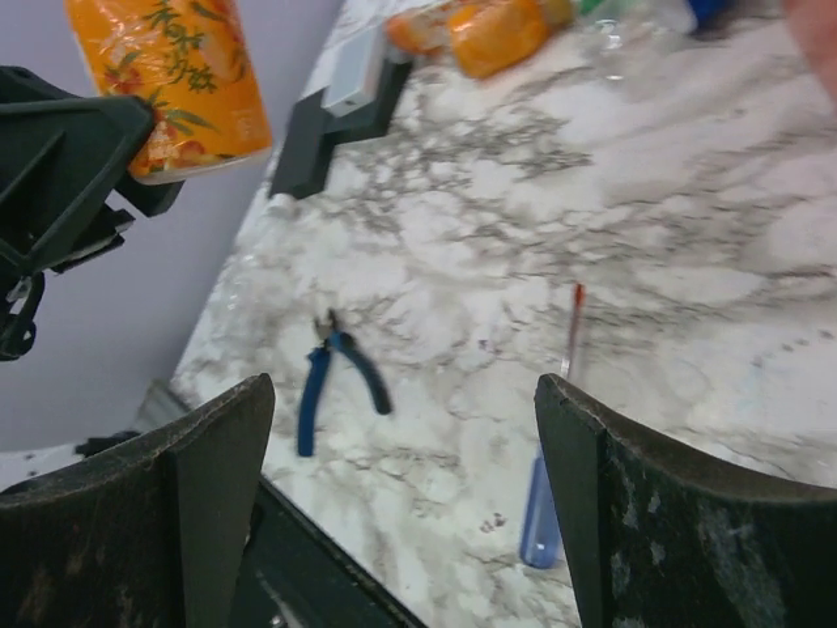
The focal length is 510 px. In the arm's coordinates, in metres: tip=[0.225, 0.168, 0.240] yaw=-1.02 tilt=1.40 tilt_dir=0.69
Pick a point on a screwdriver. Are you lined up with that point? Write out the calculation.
Screwdriver: at (542, 533)
Where the gripper would land, going straight down: (649, 485)
Error right in the picture: about -0.067 m
Error up in the picture: about -0.023 m
Picture right, in the arm's axes = (cos(yaw), sin(yaw)) = (cos(-1.02), sin(-1.02)) = (0.523, -0.852)
Picture up, in the arm's axes = (-sin(yaw), cos(yaw)) = (0.852, 0.523)
Move = error right * picture right + error up * picture up = -0.067 * (0.523, -0.852) + (-0.023) * (0.852, 0.523) = (-0.055, 0.045) m
New position = tip + move = (0.225, 0.168) + (-0.055, 0.045) = (0.170, 0.213) m
Length of the move = sqrt((-0.055)^2 + 0.045^2) = 0.071 m
Lined up (within 0.02 m)? 0.071 >= 0.02, so no
